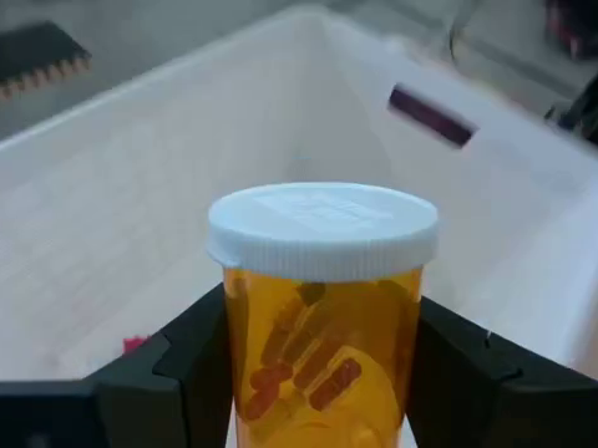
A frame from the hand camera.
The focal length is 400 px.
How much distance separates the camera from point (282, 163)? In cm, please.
48.6
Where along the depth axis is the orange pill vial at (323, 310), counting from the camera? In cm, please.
7.1
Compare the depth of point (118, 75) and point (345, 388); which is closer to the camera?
point (345, 388)
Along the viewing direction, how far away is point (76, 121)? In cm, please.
25.5
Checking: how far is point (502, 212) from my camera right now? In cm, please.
36.0
